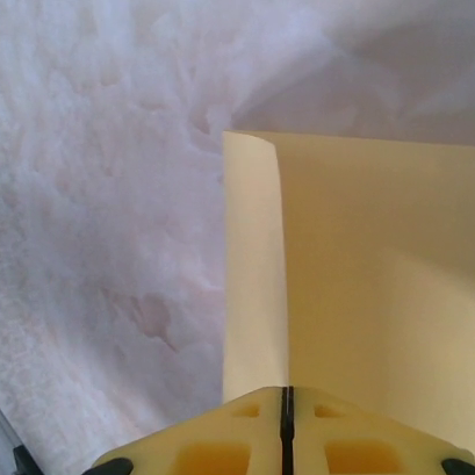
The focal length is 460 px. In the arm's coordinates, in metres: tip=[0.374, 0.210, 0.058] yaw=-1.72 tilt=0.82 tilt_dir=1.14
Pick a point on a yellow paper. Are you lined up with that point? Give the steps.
Yellow paper: at (401, 235)
Spot straight below the gripper: (407, 338)
Gap right in the image ≈ -0.003 m
Gap up in the image ≈ 0.029 m
Image right, in the arm's axes = (cos(yaw), sin(yaw)) = (cos(-1.72), sin(-1.72)) = (-0.149, -0.989)
Image up, in the arm's axes = (-sin(yaw), cos(yaw)) = (0.989, -0.149)
Move = gap right × image right + gap up × image up = -0.003 × (-0.149, -0.989) + 0.029 × (0.989, -0.149) = (0.029, -0.001) m
New position = tip + move = (0.374, 0.210) + (0.029, -0.001) = (0.403, 0.209) m
Length of the move = √(0.029² + (-0.001)²) = 0.029 m
Lined up (within 0.02 m)? 0.029 ≥ 0.02, so no
